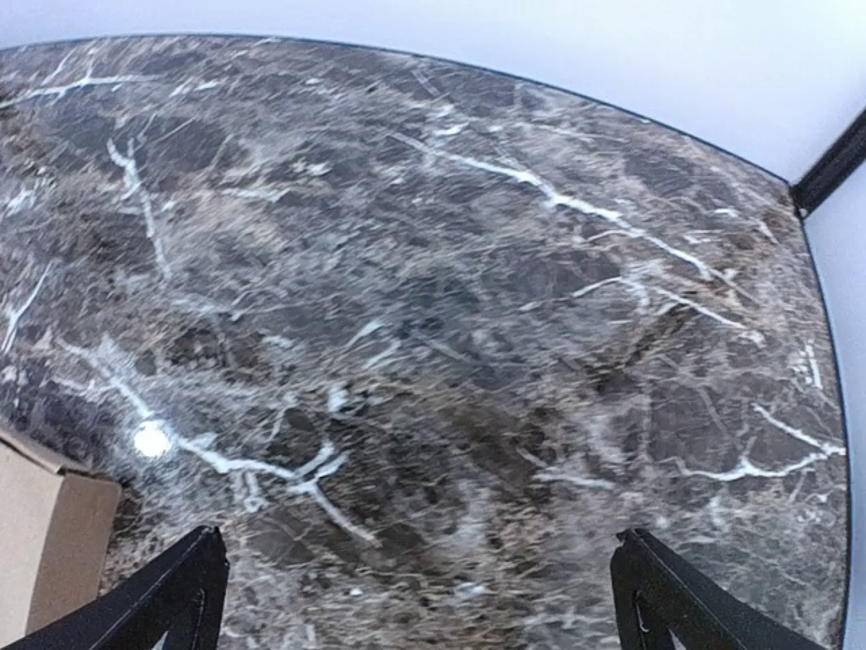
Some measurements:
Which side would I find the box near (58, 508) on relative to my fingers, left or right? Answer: Left.
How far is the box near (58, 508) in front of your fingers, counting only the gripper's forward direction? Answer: 40 mm.
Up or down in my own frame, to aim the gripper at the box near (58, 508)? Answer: Down.
